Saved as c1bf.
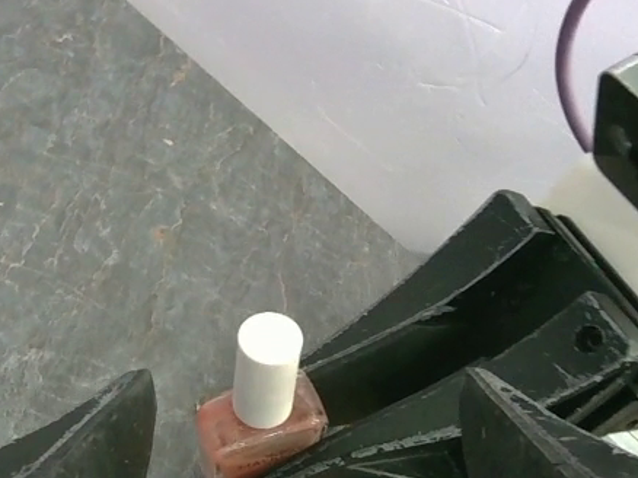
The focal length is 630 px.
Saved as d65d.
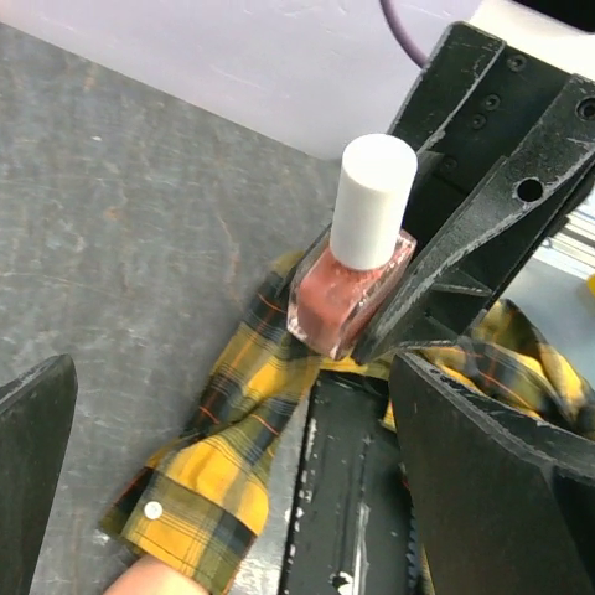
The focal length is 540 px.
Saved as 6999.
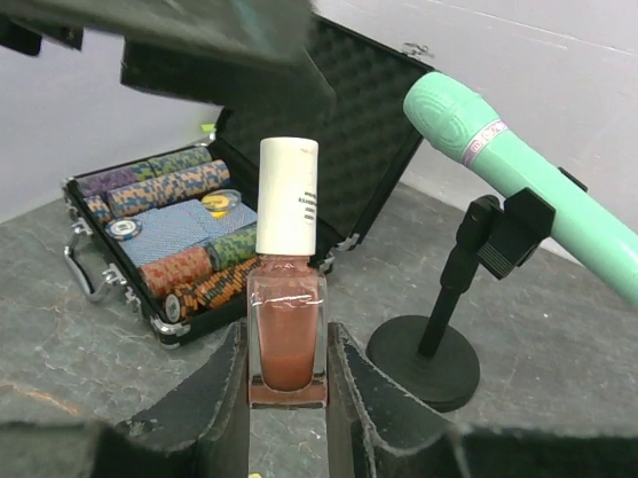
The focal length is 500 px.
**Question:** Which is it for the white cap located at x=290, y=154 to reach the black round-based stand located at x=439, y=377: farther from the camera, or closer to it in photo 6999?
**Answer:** Farther.

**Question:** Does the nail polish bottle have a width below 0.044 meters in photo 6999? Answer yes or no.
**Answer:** Yes.

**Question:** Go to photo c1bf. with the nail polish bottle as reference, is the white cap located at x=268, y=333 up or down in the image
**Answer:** Up.

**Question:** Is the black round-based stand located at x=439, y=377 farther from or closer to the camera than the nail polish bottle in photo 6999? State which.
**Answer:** Farther.

